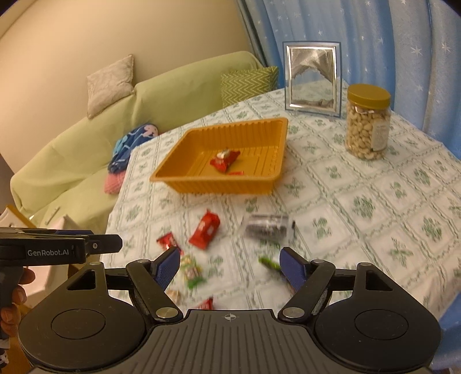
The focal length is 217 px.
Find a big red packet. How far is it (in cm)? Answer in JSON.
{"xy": [205, 232], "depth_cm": 34.6}
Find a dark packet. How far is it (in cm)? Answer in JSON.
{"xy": [266, 227], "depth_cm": 32.2}
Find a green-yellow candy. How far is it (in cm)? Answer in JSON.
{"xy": [191, 269], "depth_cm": 30.3}
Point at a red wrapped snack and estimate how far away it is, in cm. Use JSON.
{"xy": [224, 159], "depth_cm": 47.2}
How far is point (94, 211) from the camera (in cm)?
119.9
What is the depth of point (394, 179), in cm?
32.2
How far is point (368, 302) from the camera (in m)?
0.055
